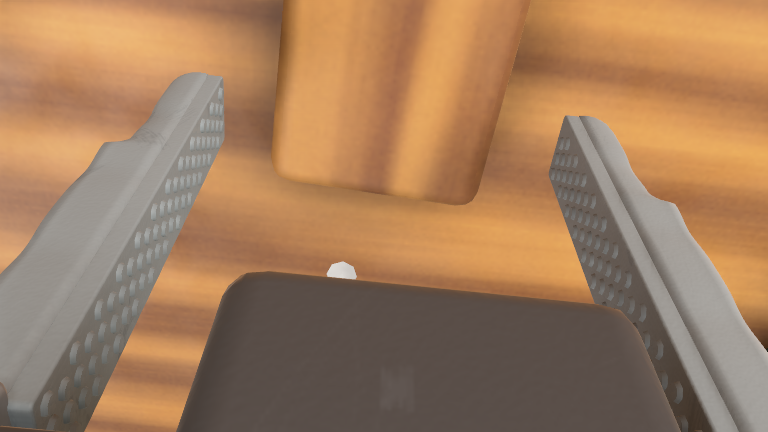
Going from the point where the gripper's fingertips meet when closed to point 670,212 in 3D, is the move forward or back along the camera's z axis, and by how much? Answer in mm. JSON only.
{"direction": "back", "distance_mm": 38}

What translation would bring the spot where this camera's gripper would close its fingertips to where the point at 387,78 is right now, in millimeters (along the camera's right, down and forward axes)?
(-1, -13, 6)

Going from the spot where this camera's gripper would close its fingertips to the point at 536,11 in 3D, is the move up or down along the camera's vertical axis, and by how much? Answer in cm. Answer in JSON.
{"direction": "up", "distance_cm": 3.5}

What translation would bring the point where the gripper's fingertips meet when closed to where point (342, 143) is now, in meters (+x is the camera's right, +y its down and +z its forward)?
(-0.013, 0.002, 0.017)

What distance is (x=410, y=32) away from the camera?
167 mm

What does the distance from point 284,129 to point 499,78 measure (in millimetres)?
58

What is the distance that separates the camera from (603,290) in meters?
0.127

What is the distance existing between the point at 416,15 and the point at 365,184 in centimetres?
4.9

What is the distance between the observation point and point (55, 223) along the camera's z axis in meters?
0.105

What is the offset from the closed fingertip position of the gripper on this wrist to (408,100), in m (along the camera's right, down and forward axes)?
(0.004, -0.008, 0.009)

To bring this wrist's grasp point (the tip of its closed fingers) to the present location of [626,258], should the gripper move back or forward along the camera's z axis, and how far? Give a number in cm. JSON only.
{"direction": "back", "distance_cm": 4.9}

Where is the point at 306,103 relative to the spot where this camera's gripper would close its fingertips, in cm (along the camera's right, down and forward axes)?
(-2.2, -0.7, 1.1)

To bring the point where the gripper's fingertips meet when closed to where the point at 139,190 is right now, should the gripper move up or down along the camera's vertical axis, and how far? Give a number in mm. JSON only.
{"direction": "down", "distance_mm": 17}

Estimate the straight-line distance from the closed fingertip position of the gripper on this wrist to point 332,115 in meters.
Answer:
0.020

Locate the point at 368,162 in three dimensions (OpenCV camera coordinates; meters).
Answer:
(-0.004, -0.015, 0.187)

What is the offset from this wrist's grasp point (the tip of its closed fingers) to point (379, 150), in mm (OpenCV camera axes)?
(-3, 4, 18)

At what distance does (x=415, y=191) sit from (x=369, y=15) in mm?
51

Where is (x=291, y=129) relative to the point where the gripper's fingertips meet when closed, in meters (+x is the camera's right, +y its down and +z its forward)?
(-0.026, -0.001, 0.015)

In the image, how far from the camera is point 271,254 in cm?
24.0

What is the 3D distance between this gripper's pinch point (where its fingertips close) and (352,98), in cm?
1.6
